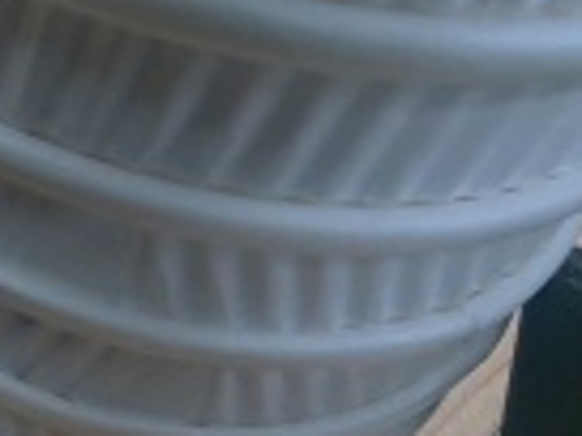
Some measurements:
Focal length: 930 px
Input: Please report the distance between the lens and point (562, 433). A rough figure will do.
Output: 0.09 meters, roughly.
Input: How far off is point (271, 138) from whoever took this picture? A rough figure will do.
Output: The depth is 0.05 meters.
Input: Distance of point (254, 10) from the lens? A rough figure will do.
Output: Estimated at 0.05 meters.
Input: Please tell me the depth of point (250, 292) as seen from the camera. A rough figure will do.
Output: It's about 0.06 meters away.
